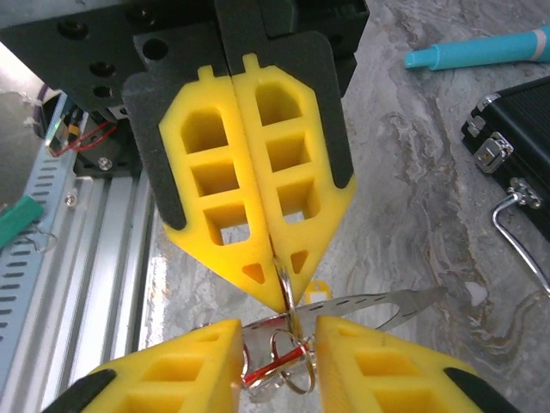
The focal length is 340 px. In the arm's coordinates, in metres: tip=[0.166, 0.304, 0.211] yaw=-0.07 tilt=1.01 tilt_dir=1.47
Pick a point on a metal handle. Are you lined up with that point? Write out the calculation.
Metal handle: pixel (514, 198)
Where the gripper would land if lowered vertically: (270, 388)
Error right in the picture: about 0.233 m
Error up in the picture: about 0.155 m
Picture right, in the arm's axes = (cos(yaw), sin(yaw)) = (cos(-0.07), sin(-0.07)) = (0.998, -0.070)
Picture up, in the arm's axes = (-sin(yaw), cos(yaw)) = (0.070, 0.998)
Move = error right * picture right + error up * picture up = 0.233 * (0.998, -0.070) + 0.155 * (0.070, 0.998) = (0.243, 0.138) m
New position = tip + move = (0.166, 0.304) + (0.243, 0.138) = (0.409, 0.442) m
Distance to move = sqrt(0.243^2 + 0.138^2) = 0.279 m
Lined up (within 0.02 m)? 0.279 >= 0.02, so no
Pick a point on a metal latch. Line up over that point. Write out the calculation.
Metal latch: pixel (495, 150)
Where the gripper would land if lowered vertically: (270, 388)
Error right in the picture: about 0.222 m
Error up in the picture: about 0.201 m
Picture right, in the arm's axes = (cos(yaw), sin(yaw)) = (cos(-0.07), sin(-0.07)) = (0.998, -0.070)
Picture up, in the arm's axes = (-sin(yaw), cos(yaw)) = (0.070, 0.998)
Move = error right * picture right + error up * picture up = 0.222 * (0.998, -0.070) + 0.201 * (0.070, 0.998) = (0.236, 0.185) m
New position = tip + move = (0.166, 0.304) + (0.236, 0.185) = (0.402, 0.489) m
Distance to move = sqrt(0.236^2 + 0.185^2) = 0.300 m
Lined up before the move (within 0.02 m)? 0.300 >= 0.02, so no
